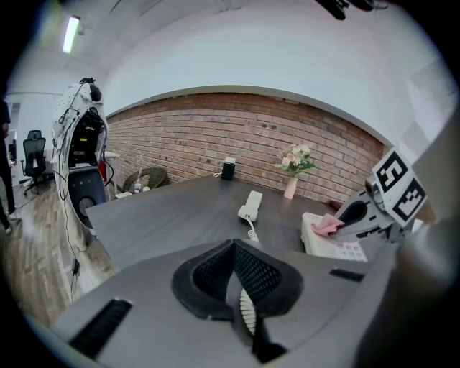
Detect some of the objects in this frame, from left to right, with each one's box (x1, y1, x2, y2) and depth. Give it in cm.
wicker chair: [123, 167, 169, 193]; 95.5 cm
plastic bottle: [134, 168, 142, 193]; 86.7 cm
black pen holder: [221, 162, 235, 180]; 72.0 cm
white telephone handset: [238, 191, 262, 221]; 27.5 cm
flower bouquet: [275, 144, 315, 199]; 50.6 cm
pink flower vase: [284, 178, 298, 199]; 62.2 cm

